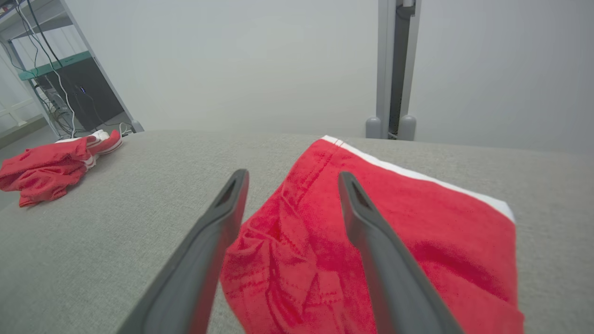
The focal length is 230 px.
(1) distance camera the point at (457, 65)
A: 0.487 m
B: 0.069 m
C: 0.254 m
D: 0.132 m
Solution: A: 0.487 m
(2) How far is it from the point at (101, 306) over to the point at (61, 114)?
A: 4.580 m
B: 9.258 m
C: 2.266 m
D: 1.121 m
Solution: C: 2.266 m
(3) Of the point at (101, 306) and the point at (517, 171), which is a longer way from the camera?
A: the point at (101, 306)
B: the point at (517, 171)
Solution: B: the point at (517, 171)
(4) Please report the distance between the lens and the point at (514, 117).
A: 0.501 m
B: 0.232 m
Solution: A: 0.501 m
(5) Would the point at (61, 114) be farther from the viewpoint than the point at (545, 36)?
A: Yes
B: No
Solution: A: Yes
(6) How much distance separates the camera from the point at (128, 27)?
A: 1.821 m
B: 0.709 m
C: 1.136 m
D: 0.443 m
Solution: B: 0.709 m
